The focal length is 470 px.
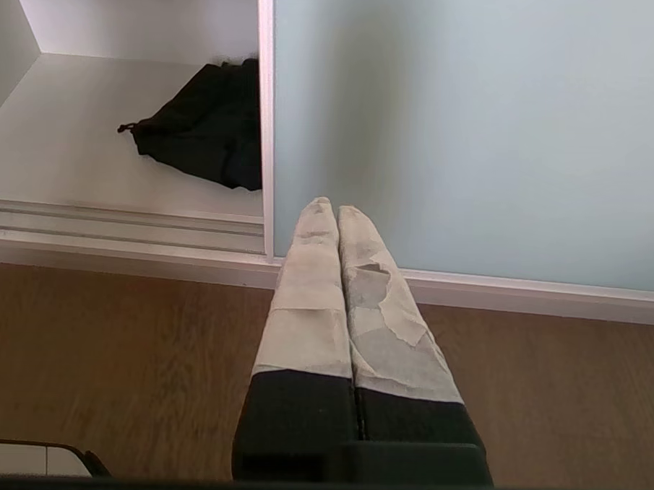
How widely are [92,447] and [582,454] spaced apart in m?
0.758

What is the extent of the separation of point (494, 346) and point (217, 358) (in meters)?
0.491

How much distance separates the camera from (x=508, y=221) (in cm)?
72.8

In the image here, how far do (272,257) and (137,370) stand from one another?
0.290 metres

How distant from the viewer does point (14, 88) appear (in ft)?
3.286

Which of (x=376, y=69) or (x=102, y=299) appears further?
(x=102, y=299)

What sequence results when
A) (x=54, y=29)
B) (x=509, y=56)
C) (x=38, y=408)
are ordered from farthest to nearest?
(x=54, y=29)
(x=38, y=408)
(x=509, y=56)

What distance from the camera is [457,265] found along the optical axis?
0.820 meters

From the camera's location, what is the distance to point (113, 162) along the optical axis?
900 mm

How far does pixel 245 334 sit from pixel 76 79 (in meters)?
0.750

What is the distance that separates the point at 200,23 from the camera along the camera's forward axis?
1027 millimetres

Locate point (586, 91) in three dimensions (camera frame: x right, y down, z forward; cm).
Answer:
(28.9, -17.2, 54.2)

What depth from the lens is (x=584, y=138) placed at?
1.956ft

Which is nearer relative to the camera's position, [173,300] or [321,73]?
[321,73]

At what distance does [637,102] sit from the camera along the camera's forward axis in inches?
21.85

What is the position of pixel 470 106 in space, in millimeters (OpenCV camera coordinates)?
(165, -162, 556)

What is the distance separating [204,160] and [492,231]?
1.635 feet

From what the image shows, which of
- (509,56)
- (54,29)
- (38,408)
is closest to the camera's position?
(509,56)

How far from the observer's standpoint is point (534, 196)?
68.1 cm

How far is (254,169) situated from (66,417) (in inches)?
19.91

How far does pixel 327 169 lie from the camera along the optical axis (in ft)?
2.093

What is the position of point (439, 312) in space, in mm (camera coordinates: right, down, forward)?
(204, 125, 885)

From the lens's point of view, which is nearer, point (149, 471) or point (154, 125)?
point (149, 471)
